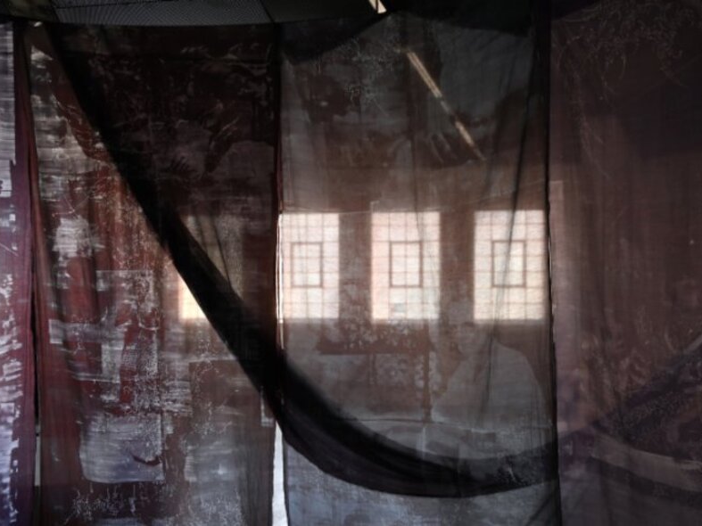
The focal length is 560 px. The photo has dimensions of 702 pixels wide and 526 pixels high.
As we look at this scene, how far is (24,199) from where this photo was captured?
2.28 meters

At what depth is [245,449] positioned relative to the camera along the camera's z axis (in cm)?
225

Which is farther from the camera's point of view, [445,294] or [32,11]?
[32,11]

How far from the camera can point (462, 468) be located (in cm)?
206

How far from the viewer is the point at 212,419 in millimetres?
2250

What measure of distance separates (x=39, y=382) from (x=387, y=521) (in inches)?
58.8

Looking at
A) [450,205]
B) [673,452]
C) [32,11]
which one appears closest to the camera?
[673,452]

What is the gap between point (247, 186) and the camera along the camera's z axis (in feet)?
7.30

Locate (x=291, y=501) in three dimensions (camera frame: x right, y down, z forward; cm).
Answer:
(-24, 94, 222)

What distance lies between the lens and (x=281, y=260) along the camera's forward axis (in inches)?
87.4

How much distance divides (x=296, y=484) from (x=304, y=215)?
105cm

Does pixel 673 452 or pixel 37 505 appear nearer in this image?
pixel 673 452

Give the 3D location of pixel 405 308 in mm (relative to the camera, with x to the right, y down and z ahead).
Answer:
(204, 169, 2111)

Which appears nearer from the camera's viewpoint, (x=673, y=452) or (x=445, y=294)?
(x=673, y=452)

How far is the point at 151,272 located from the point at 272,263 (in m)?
0.49

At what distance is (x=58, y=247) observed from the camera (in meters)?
2.27

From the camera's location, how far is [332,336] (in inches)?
84.9

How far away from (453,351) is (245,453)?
0.92m

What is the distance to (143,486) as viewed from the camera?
2265 mm

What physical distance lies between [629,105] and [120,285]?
1971mm

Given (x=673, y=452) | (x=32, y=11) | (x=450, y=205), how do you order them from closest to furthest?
1. (x=673, y=452)
2. (x=450, y=205)
3. (x=32, y=11)

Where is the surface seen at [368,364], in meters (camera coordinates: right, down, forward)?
(0.07, 0.38, 2.13)

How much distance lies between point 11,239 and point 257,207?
3.27 ft
